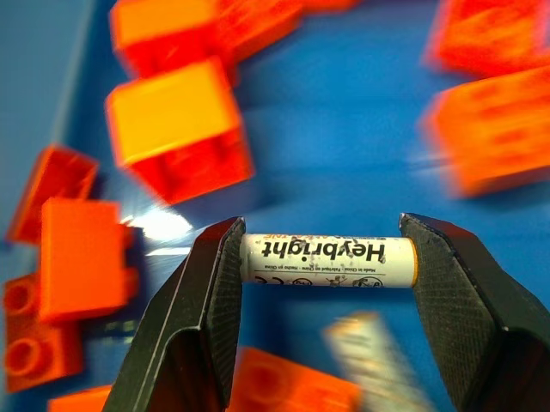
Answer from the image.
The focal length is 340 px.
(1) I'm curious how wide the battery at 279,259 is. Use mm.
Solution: Maybe 14 mm.
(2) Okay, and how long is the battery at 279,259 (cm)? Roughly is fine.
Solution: Probably 5 cm.
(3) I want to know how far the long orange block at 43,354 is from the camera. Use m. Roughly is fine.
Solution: About 0.09 m from the camera.
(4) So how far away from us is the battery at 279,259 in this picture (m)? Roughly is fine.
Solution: The battery at 279,259 sits about 0.09 m away.
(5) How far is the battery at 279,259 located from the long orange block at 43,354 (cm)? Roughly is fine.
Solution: Around 7 cm, point to point.
